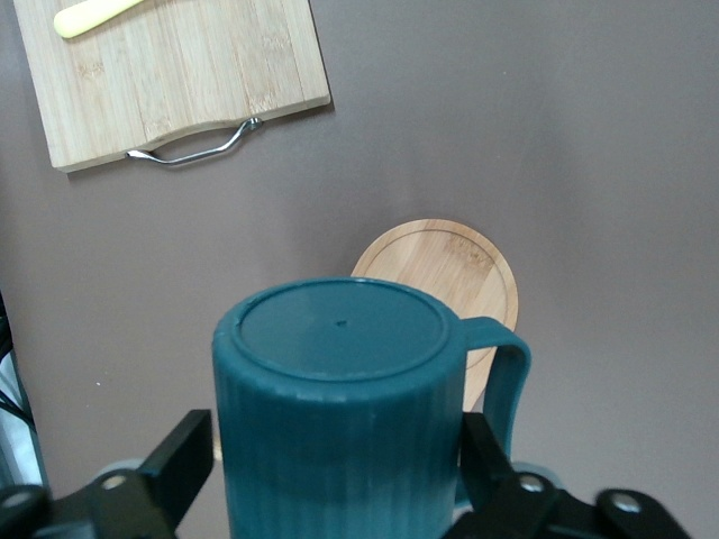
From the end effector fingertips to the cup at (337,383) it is 69 mm.
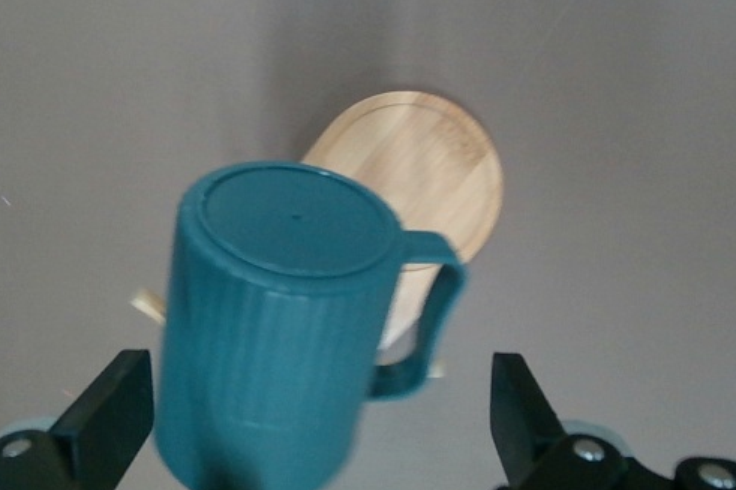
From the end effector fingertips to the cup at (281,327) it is 20 mm.
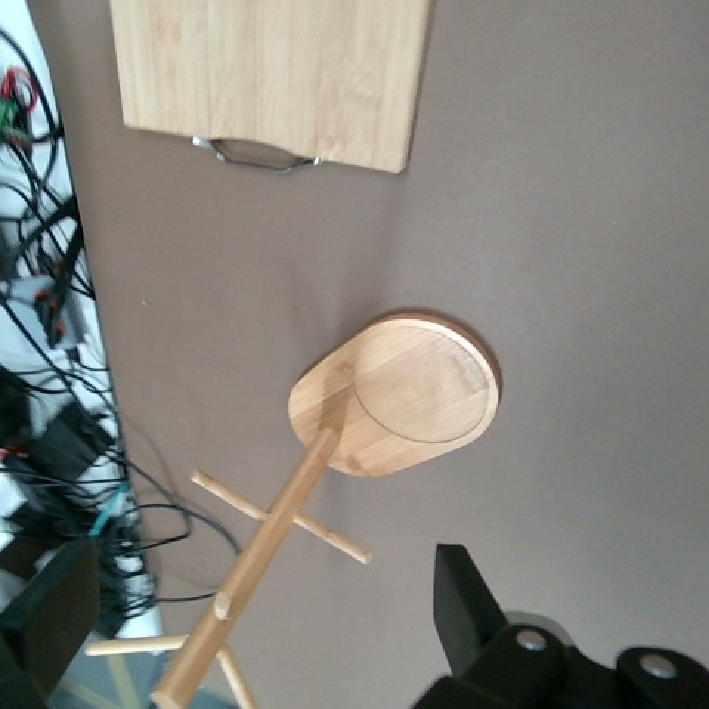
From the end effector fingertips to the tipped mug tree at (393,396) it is 365 mm.
